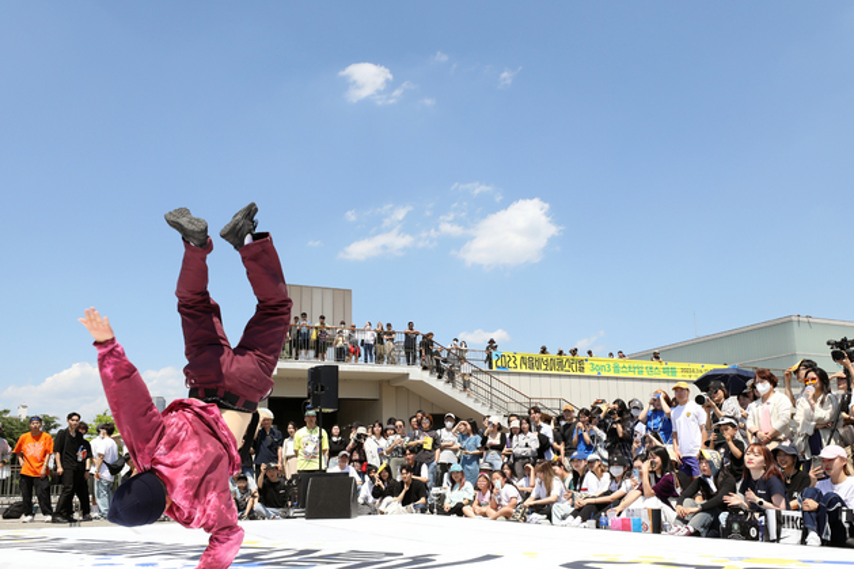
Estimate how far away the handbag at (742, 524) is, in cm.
558.6
